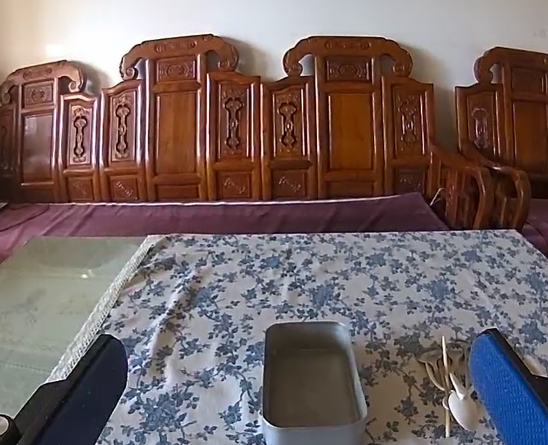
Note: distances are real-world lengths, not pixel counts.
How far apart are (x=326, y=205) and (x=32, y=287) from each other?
3.533 ft

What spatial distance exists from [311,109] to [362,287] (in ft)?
3.33

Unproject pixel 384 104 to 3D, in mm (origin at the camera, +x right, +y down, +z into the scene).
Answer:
(438, -475, 1612)

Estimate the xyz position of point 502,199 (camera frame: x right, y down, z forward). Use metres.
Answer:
(0.739, -0.072, 1.226)

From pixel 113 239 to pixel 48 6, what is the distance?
1.36 m

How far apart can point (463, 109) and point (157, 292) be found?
1422 millimetres

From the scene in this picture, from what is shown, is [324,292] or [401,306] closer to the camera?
[401,306]

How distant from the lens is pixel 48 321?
0.72 meters

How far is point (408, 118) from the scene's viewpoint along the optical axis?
161.7 centimetres

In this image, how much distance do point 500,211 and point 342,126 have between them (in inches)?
28.01

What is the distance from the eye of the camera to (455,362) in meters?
0.57

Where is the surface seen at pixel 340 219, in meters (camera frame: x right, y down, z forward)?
(0.229, -0.012, 1.446)

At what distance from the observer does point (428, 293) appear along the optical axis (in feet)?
2.54

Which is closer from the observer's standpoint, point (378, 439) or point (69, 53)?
point (378, 439)

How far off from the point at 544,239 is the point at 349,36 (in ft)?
3.50

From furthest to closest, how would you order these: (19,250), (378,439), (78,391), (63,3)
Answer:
(63,3)
(19,250)
(378,439)
(78,391)

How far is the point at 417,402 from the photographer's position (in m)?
0.52

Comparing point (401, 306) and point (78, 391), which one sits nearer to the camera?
point (78, 391)

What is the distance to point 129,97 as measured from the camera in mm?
1697

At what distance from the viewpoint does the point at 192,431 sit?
48.9 centimetres

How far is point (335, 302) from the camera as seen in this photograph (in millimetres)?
768

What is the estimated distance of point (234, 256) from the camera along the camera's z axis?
3.170ft

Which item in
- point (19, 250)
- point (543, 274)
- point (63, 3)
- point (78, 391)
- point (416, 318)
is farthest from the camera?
point (63, 3)
